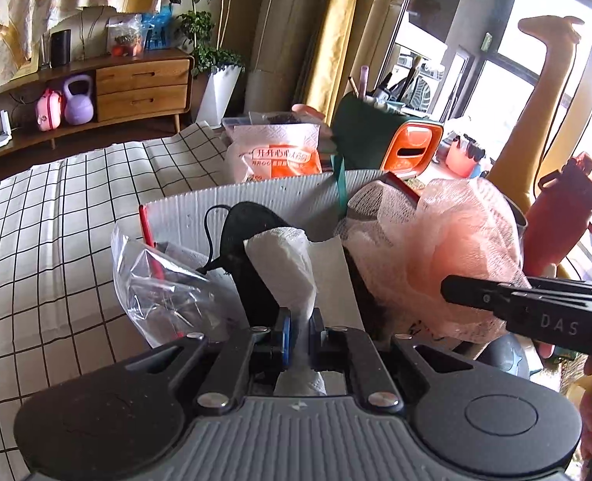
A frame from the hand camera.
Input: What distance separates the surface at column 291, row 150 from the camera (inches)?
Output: 14.2 in
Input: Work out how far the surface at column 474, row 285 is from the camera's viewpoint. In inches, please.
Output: 5.5 in
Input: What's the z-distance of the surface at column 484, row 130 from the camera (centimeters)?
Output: 217.3 cm
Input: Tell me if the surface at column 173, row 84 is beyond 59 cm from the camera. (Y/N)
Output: Y
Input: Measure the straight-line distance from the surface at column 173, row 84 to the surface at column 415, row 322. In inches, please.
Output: 60.3 in
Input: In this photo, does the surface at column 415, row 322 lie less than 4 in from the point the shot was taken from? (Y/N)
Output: N
